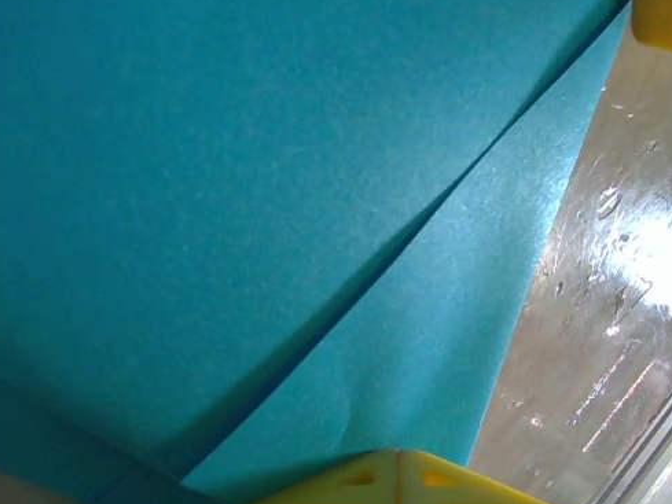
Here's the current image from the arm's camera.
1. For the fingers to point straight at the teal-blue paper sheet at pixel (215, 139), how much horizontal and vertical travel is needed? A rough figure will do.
left by 2 centimetres and up by 6 centimetres
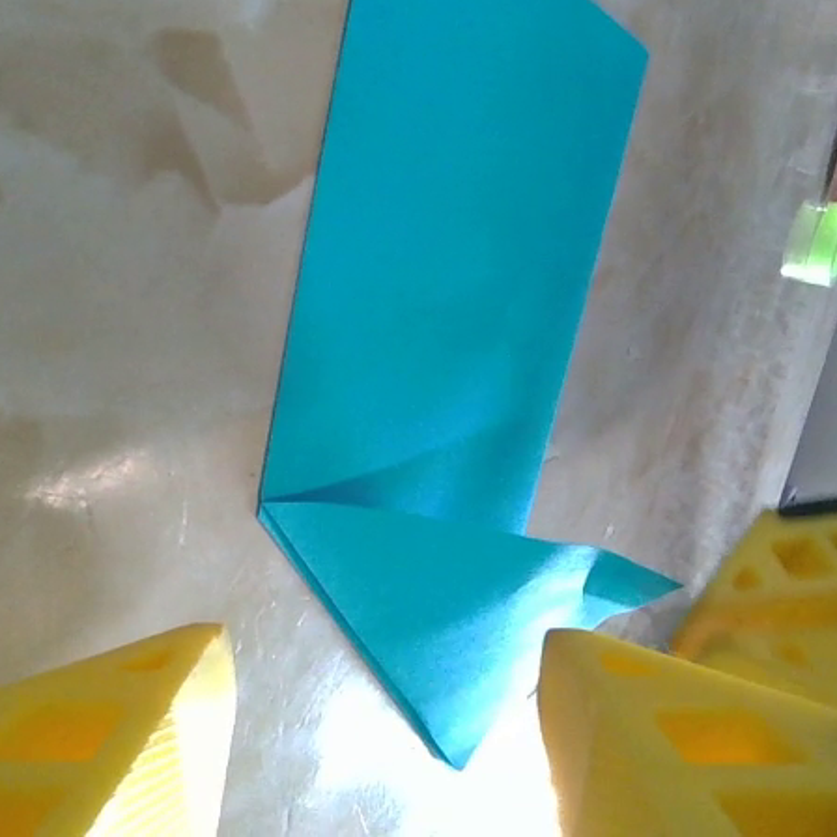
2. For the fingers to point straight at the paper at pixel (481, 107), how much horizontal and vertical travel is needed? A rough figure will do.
right by 2 centimetres and up by 6 centimetres
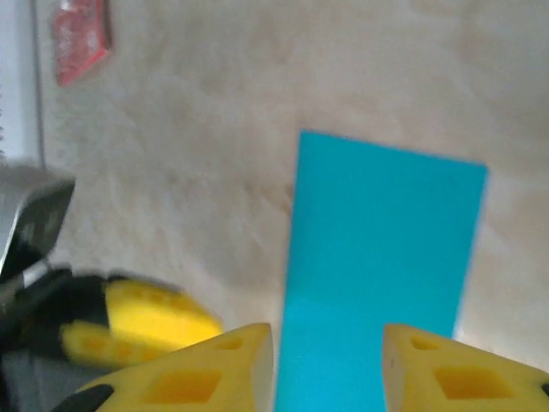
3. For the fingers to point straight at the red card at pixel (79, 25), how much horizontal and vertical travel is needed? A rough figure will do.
left by 24 centimetres and up by 5 centimetres
